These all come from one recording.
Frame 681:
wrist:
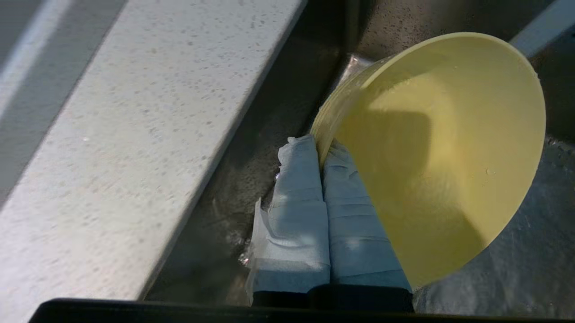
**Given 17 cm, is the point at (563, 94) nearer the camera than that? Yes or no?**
No.

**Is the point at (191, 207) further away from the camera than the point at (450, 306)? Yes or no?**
No.

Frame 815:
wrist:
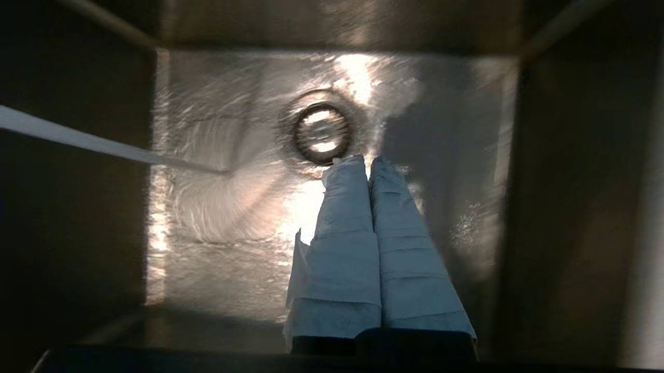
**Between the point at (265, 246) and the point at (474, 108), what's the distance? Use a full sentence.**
distance from the point at (265, 246) to the point at (474, 108) is roughly 33.9 cm

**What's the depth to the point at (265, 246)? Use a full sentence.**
Along the camera's viewing axis, the point at (265, 246) is 47.6 cm out.

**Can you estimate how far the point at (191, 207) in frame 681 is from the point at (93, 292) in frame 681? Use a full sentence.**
The distance from the point at (93, 292) in frame 681 to the point at (191, 207) in frame 681 is 10.1 cm.

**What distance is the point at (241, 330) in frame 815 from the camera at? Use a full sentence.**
The scene depth at the point at (241, 330) in frame 815 is 45.9 cm.

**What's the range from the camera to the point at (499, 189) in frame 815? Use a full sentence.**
The point at (499, 189) in frame 815 is at a depth of 42.6 cm.

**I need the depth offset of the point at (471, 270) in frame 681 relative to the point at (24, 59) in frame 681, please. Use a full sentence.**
The range offset of the point at (471, 270) in frame 681 beyond the point at (24, 59) in frame 681 is 17.5 cm.

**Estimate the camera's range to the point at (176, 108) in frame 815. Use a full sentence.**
The point at (176, 108) in frame 815 lies at roughly 48.1 cm from the camera.

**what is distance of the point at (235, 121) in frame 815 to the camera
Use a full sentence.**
The z-distance from the camera to the point at (235, 121) in frame 815 is 47.6 cm.

